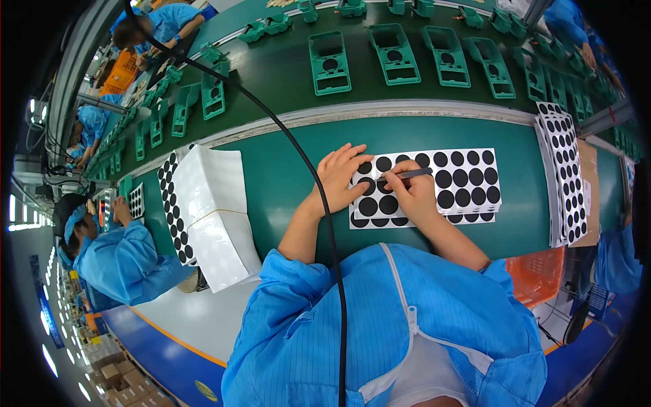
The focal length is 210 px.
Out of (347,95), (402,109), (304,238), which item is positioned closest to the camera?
(304,238)

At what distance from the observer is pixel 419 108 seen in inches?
14.44

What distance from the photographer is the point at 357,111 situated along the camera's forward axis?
0.394 m

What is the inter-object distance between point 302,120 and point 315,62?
14.7 centimetres

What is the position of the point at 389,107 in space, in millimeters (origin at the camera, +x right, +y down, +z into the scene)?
(120, -213, 379)

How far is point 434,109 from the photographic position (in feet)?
1.177

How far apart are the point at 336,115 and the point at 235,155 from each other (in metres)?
0.249

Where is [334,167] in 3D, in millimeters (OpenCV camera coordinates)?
(7, -79, 370)

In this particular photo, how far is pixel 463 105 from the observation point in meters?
0.343

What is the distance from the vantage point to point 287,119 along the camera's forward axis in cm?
42.4

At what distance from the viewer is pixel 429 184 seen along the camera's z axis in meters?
0.287

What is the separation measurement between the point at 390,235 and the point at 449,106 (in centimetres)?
30.4

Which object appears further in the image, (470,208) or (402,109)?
(402,109)

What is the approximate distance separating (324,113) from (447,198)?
302 millimetres

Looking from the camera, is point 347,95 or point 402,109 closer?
point 402,109

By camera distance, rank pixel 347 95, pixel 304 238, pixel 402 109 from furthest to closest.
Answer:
pixel 347 95
pixel 402 109
pixel 304 238

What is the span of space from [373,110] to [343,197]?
20.0 cm

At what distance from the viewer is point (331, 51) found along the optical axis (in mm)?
417

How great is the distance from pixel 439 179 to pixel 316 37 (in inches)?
17.58

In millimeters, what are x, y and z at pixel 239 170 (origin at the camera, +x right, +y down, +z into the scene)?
(-207, -93, 440)

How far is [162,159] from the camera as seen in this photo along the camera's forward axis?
526 millimetres

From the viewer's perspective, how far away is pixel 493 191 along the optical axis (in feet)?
1.060

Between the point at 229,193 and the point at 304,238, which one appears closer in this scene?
the point at 304,238
